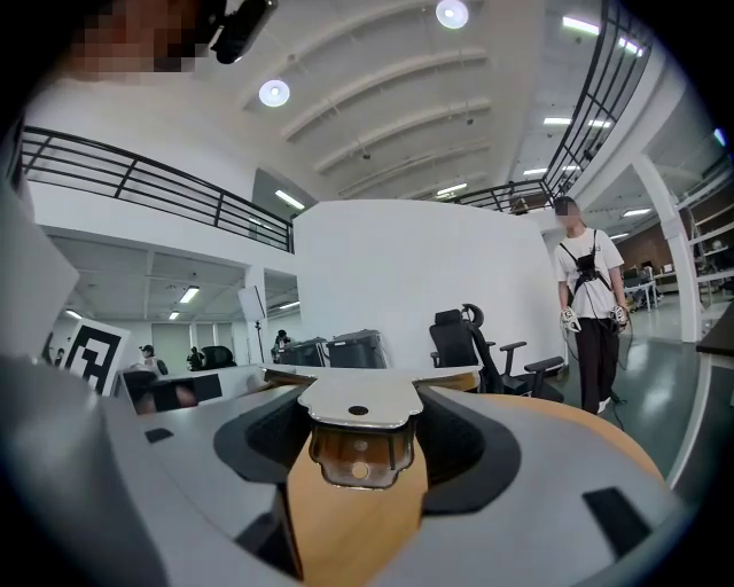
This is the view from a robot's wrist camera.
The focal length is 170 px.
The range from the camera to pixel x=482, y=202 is 3.77 m.
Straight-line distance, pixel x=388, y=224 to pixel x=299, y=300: 2.04 m.
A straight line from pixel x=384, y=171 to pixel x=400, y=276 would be 5.33 m long.
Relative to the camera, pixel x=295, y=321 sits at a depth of 6.05 m.
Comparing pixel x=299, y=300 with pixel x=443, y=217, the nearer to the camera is pixel x=443, y=217.
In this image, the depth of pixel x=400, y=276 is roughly 2.39 m.
